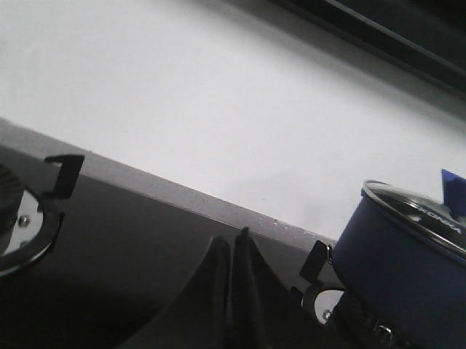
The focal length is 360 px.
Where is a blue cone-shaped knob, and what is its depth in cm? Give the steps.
Location: (453, 183)
Edges: (453, 174), (453, 213)
Size in pixels = 213 - 174 = 39 px
Actual size ~ 3.6 cm
Distance from the camera = focal length * actual size / size in pixels = 360 * 3.6 / 39 = 33.2 cm
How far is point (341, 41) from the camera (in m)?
0.54
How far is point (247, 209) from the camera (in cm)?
60.6
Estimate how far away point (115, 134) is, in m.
0.55
